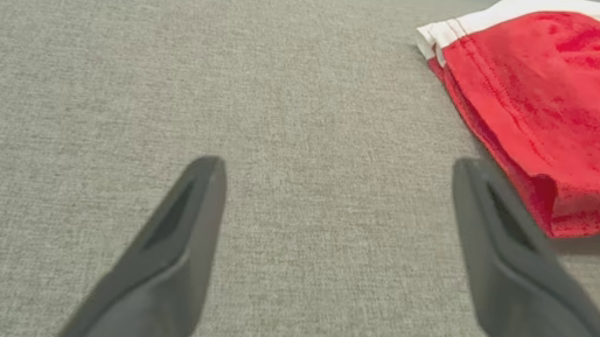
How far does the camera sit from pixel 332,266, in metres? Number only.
0.196

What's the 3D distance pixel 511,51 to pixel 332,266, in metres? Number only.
0.148

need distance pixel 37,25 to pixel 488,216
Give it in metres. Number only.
0.244

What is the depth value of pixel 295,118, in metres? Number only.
0.251

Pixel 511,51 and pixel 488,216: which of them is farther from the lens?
pixel 511,51

